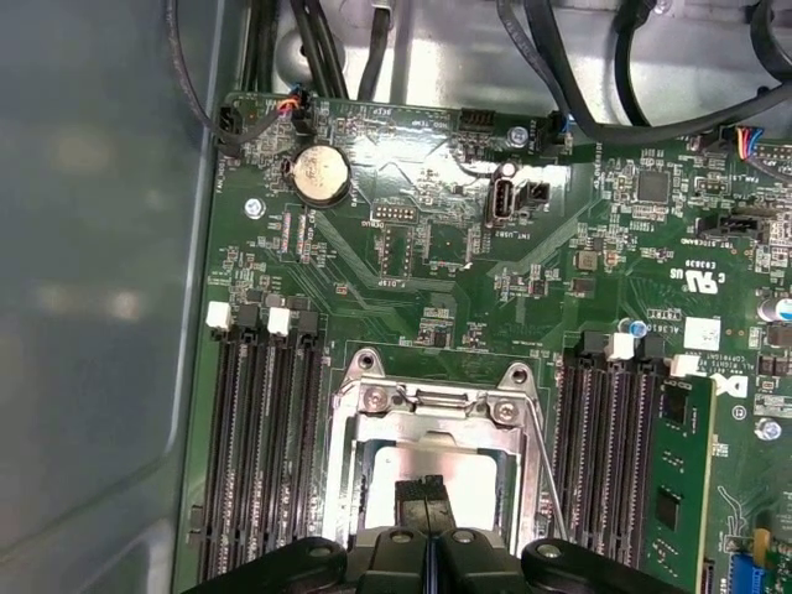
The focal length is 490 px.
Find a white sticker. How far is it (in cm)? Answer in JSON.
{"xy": [702, 331], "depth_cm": 17.9}
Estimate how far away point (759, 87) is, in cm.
19.5
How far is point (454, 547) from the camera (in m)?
0.102
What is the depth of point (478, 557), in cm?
9.7
